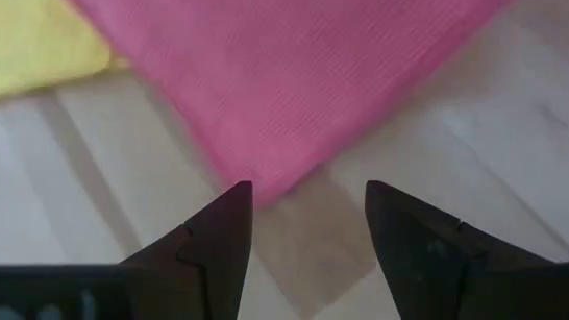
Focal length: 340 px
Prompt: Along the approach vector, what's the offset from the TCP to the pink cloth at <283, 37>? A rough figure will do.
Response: 2 in.

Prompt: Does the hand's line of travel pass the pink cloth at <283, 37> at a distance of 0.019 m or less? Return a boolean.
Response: False

